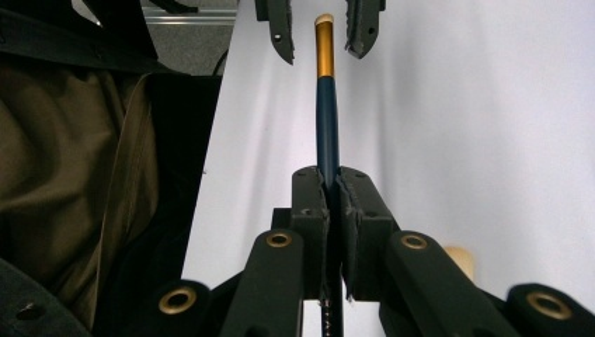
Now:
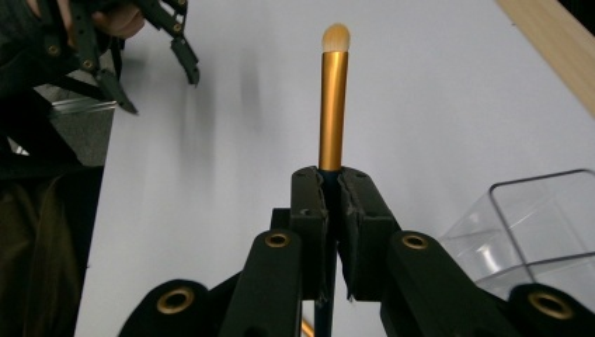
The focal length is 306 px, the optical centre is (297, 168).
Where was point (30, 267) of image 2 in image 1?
[114, 161]
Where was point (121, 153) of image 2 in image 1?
[243, 49]
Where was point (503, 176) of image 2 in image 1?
out of view
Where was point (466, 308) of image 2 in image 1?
on the gripper
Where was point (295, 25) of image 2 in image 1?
out of view
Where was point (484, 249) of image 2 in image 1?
out of view
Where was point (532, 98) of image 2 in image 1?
out of view
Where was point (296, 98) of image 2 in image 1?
[473, 25]
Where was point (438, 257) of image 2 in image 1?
on the gripper
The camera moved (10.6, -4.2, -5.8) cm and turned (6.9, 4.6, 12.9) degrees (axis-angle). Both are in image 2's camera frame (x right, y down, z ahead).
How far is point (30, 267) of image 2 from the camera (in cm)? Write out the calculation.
Match in image 1: (114, 161)
Lens distortion: small
With the camera's turn undone = (114, 161) rotated by (-6.9, -4.6, -12.9) degrees = (84, 245)
Parallax in x = 84 − 30 = 54 px
Pixels from centre = 84 − 297 = -213 px
Depth = (focal length × move right − pixels from centre × move ahead) ÷ parallax = (306 × 10.6 − (-213) × (-5.8)) ÷ 54 = (3243.6 − 1235.4) ÷ 54 = 2008.2 ÷ 54 = 37.2 cm
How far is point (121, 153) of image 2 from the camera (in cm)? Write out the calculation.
Match in image 1: (243, 49)
Lens distortion: small
With the camera's turn undone = (243, 49) rotated by (-6.9, -4.6, -12.9) degrees = (199, 105)
Parallax in x = 199 − 121 = 78 px
Pixels from centre = 199 − 297 = -98 px
Depth = (focal length × move right − pixels from centre × move ahead) ÷ parallax = (306 × 10.6 − (-98) × (-5.8)) ÷ 78 = (3243.6 − 568.4) ÷ 78 = 2675.2 ÷ 78 = 34.3 cm
